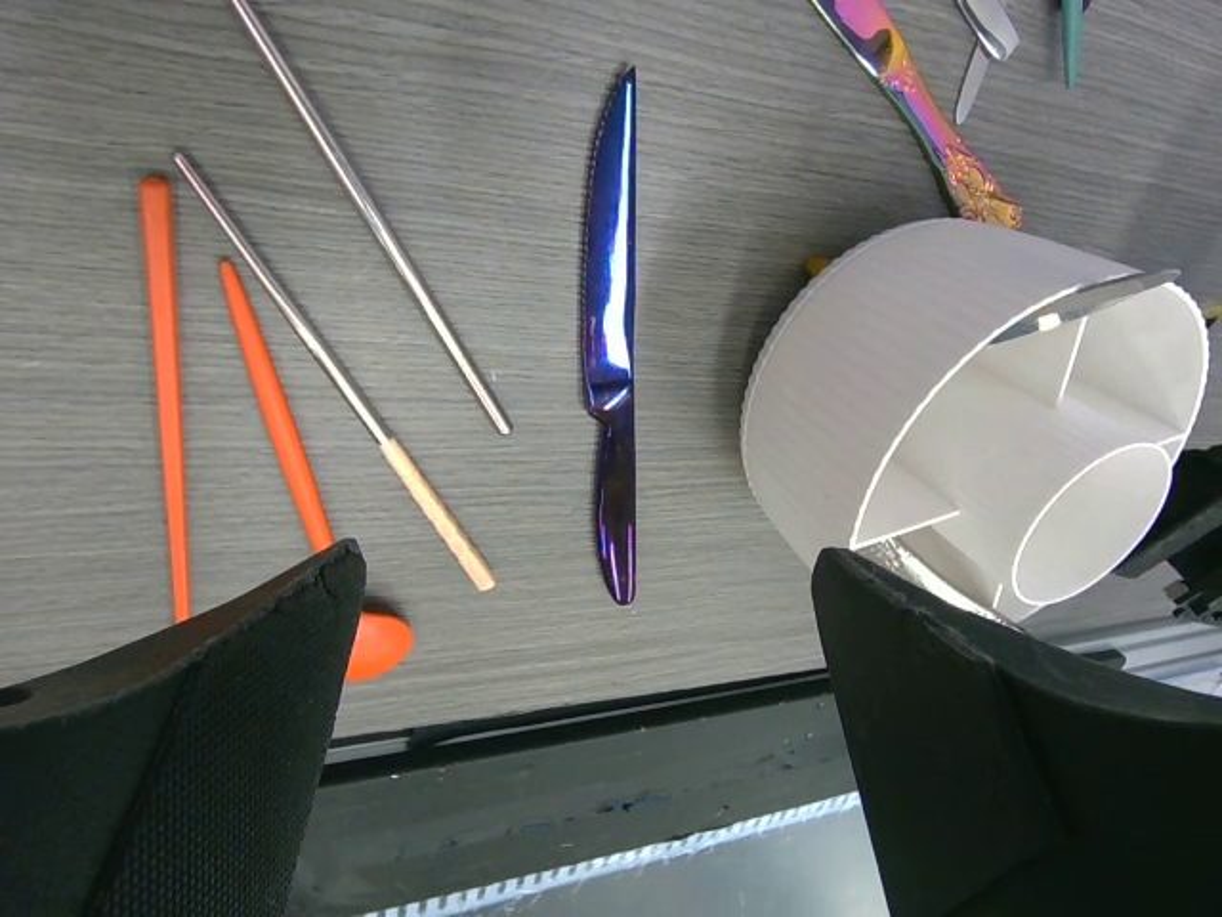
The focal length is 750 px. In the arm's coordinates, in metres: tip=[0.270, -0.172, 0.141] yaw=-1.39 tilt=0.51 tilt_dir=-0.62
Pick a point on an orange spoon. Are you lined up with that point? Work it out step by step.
Orange spoon: pixel (384, 635)
Where the gripper would land: (458, 338)
Gap right in the picture ≈ -0.041 m
Gap up in the picture ≈ -0.117 m
Picture right, in the arm's axes = (cos(yaw), sin(yaw)) = (cos(-1.39), sin(-1.39)) = (0.180, -0.984)
Picture up, in the arm's axes = (-sin(yaw), cos(yaw)) = (0.984, 0.180)
Move = gap right * picture right + gap up * picture up = -0.041 * (0.180, -0.984) + (-0.117) * (0.984, 0.180) = (-0.123, 0.019) m
Target = tip + move = (0.270, -0.172) + (-0.123, 0.019) = (0.147, -0.153) m
Distance to move = sqrt((-0.123)^2 + 0.019^2) = 0.124 m
Lined up (within 0.02 m)? 0.124 >= 0.02, so no
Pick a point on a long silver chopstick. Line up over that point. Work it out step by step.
Long silver chopstick: pixel (396, 457)
Where the gripper would land: (458, 338)
Gap right in the picture ≈ -0.026 m
Gap up in the picture ≈ -0.041 m
Picture right, in the arm's axes = (cos(yaw), sin(yaw)) = (cos(-1.39), sin(-1.39)) = (0.180, -0.984)
Picture up, in the arm's axes = (-sin(yaw), cos(yaw)) = (0.984, 0.180)
Move = gap right * picture right + gap up * picture up = -0.026 * (0.180, -0.984) + (-0.041) * (0.984, 0.180) = (-0.045, 0.018) m
Target = tip + move = (0.270, -0.172) + (-0.045, 0.018) = (0.225, -0.154) m
Distance to move = sqrt((-0.045)^2 + 0.018^2) = 0.048 m
Already lined up (within 0.02 m)? 0.048 >= 0.02, so no
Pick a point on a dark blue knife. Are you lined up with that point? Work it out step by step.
Dark blue knife: pixel (608, 304)
Where the gripper would land: (458, 338)
Gap right in the picture ≈ 0.053 m
Gap up in the picture ≈ 0.006 m
Picture right, in the arm's axes = (cos(yaw), sin(yaw)) = (cos(-1.39), sin(-1.39)) = (0.180, -0.984)
Picture up, in the arm's axes = (-sin(yaw), cos(yaw)) = (0.984, 0.180)
Move = gap right * picture right + gap up * picture up = 0.053 * (0.180, -0.984) + 0.006 * (0.984, 0.180) = (0.015, -0.051) m
Target = tip + move = (0.270, -0.172) + (0.015, -0.051) = (0.285, -0.223) m
Distance to move = sqrt(0.015^2 + (-0.051)^2) = 0.053 m
Lined up (within 0.02 m)? 0.053 >= 0.02, so no
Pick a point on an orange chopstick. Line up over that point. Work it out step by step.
Orange chopstick: pixel (155, 190)
Where the gripper would land: (458, 338)
Gap right in the picture ≈ -0.076 m
Gap up in the picture ≈ 0.053 m
Picture right, in the arm's axes = (cos(yaw), sin(yaw)) = (cos(-1.39), sin(-1.39)) = (0.180, -0.984)
Picture up, in the arm's axes = (-sin(yaw), cos(yaw)) = (0.984, 0.180)
Move = gap right * picture right + gap up * picture up = -0.076 * (0.180, -0.984) + 0.053 * (0.984, 0.180) = (0.038, 0.084) m
Target = tip + move = (0.270, -0.172) + (0.038, 0.084) = (0.308, -0.088) m
Distance to move = sqrt(0.038^2 + 0.084^2) = 0.092 m
Already lined up (within 0.02 m)? 0.092 >= 0.02, so no
